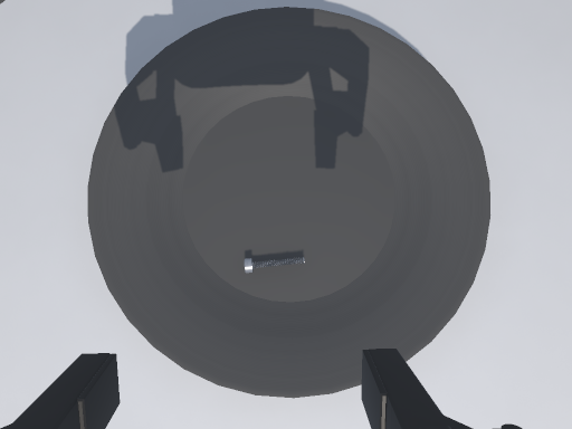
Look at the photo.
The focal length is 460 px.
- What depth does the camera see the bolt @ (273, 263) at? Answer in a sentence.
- The camera is 24.3 cm from the bolt @ (273, 263).
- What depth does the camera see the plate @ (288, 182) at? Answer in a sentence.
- The camera is 25.7 cm from the plate @ (288, 182).
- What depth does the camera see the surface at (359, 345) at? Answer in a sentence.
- The camera is 22.7 cm from the surface at (359, 345).
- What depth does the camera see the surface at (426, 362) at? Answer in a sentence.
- The camera is 24.1 cm from the surface at (426, 362).
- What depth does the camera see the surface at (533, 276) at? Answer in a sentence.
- The camera is 25.1 cm from the surface at (533, 276).
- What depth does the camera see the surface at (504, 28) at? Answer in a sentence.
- The camera is 28.3 cm from the surface at (504, 28).
